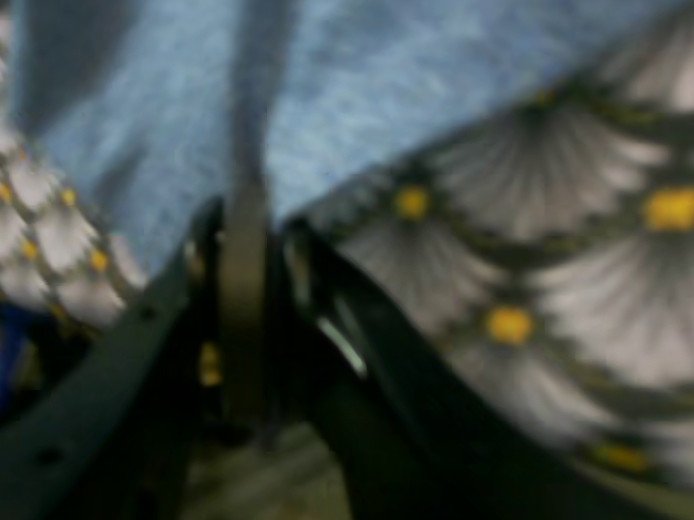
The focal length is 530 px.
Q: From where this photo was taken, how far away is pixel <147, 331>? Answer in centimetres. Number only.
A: 7.6
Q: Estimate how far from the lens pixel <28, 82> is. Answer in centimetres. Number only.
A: 15.3
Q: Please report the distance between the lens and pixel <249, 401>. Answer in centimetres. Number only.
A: 9.4
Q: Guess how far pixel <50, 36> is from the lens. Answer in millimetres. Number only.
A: 150
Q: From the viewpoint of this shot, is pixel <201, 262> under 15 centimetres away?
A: Yes
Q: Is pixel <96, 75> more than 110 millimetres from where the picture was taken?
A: Yes
